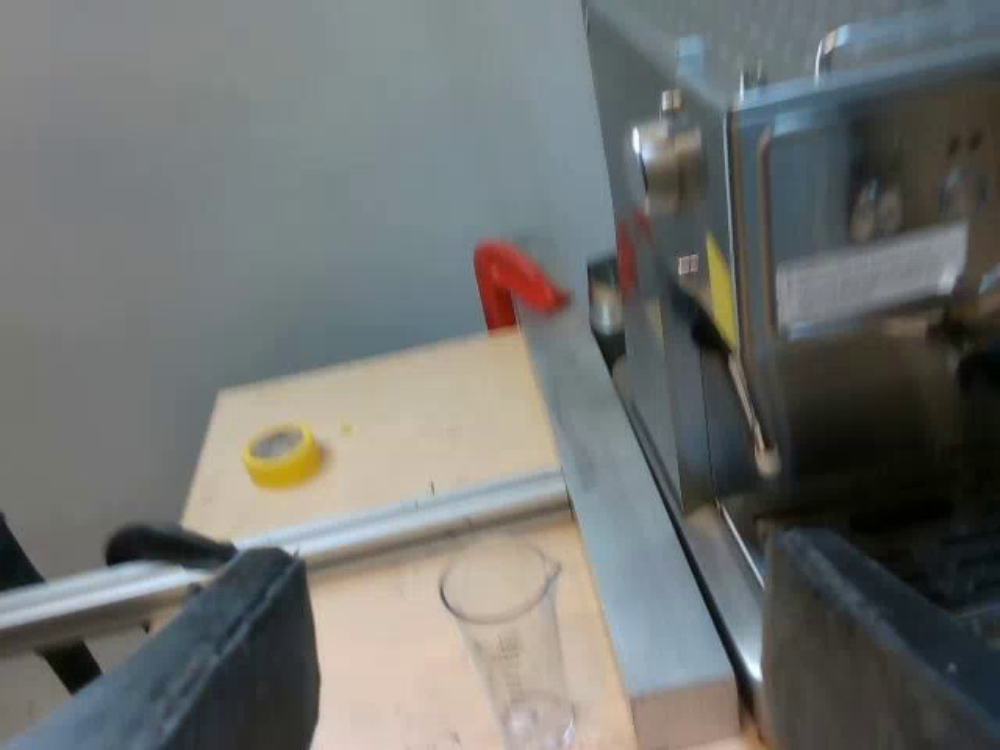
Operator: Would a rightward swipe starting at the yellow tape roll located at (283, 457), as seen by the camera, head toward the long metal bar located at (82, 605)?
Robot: no
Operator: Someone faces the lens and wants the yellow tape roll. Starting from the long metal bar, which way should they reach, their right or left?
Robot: left
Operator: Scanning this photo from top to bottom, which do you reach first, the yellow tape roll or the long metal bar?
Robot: the yellow tape roll
